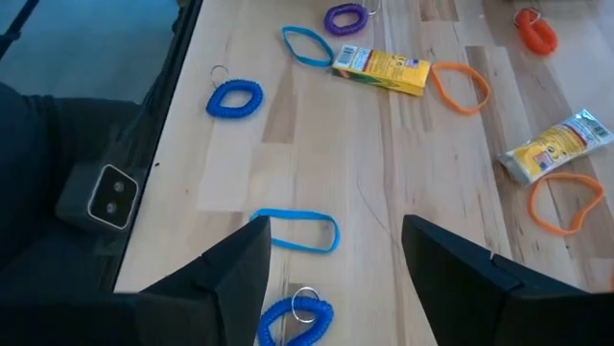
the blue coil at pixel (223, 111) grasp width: 5 centimetres
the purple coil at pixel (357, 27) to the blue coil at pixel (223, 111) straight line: 18 centimetres
